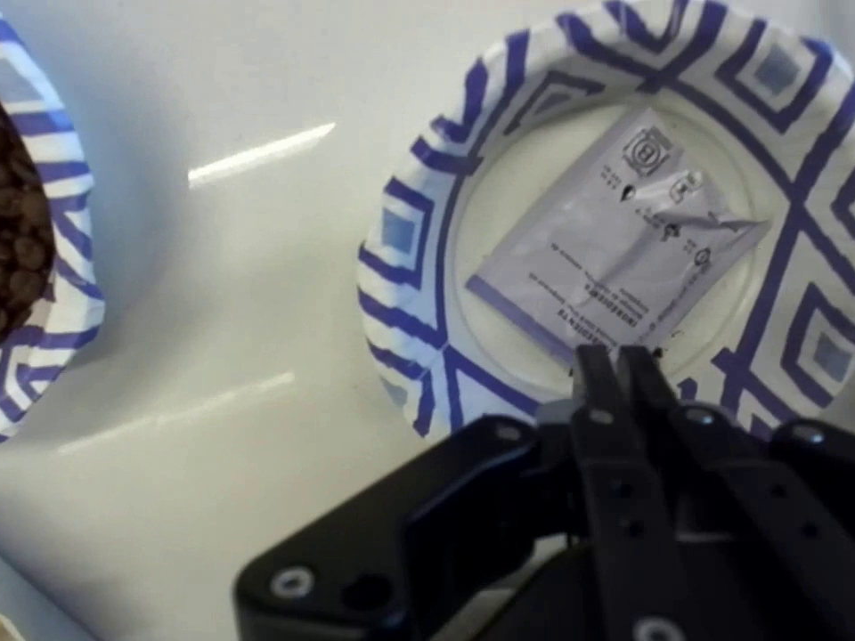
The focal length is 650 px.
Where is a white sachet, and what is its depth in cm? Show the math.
Position in the image: (599, 239)
Opposite edges: (536, 342), (697, 168)
Span in the image = √((697 − 536)² + (342 − 168)²) = 237 px
Physical span ≈ 7.3 cm
Distance from the camera = focal length × physical span ÷ span in the image = 650 × 7.3 ÷ 237 = 20.0 cm
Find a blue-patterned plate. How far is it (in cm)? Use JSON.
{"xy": [403, 231], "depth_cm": 17.1}
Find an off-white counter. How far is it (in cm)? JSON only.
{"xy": [265, 276], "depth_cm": 20.7}
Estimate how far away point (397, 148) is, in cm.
19.3
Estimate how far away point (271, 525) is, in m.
0.251
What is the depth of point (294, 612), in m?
0.080
